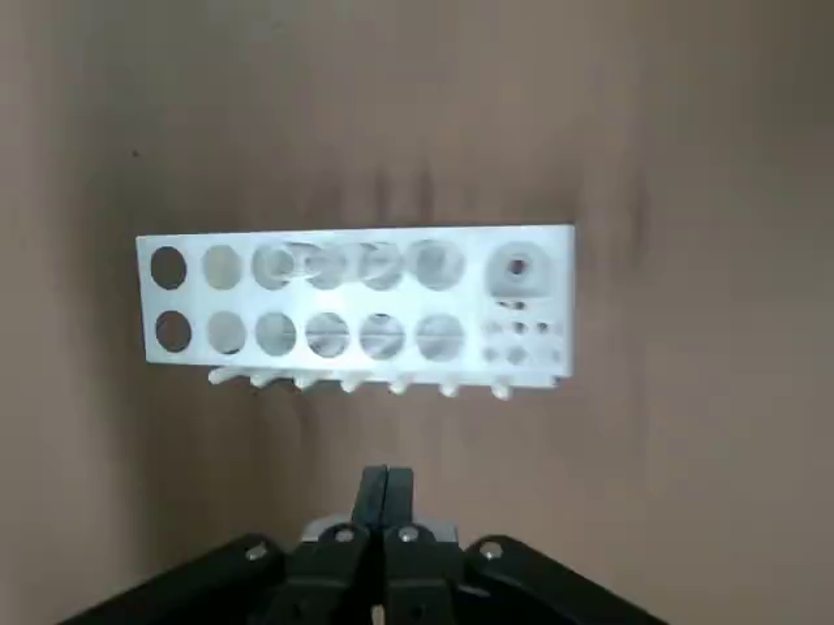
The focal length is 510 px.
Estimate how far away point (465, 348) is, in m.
0.237
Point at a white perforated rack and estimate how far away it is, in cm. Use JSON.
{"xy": [452, 309], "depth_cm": 23.5}
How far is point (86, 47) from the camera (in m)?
0.362
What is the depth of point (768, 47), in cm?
27.8
